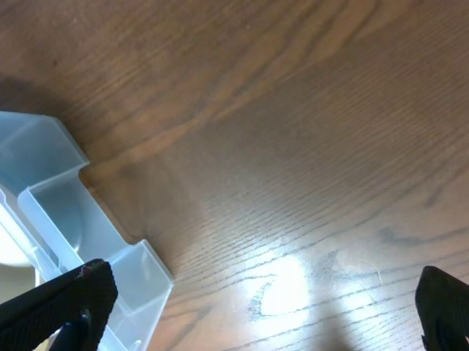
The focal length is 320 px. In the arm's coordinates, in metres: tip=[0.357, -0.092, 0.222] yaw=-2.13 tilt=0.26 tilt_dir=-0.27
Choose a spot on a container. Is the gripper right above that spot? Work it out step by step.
Container: pixel (20, 160)
Going straight down, the gripper lands at: (279, 167)
Gap right in the picture ≈ -0.226 m
Gap up in the picture ≈ 0.011 m
Picture right, in the arm's axes = (cos(yaw), sin(yaw)) = (cos(-2.13), sin(-2.13)) = (-0.531, -0.848)
Picture up, in the arm's axes = (-sin(yaw), cos(yaw)) = (0.848, -0.531)
Move = gap right × picture right + gap up × picture up = -0.226 × (-0.531, -0.848) + 0.011 × (0.848, -0.531) = (0.129, 0.186) m
Target = tip + move = (0.357, -0.092) + (0.129, 0.186) = (0.486, 0.094) m
Length of the move = √(0.129² + 0.186²) = 0.226 m
Lined up (within 0.02 m)? 0.226 ≥ 0.02, so no
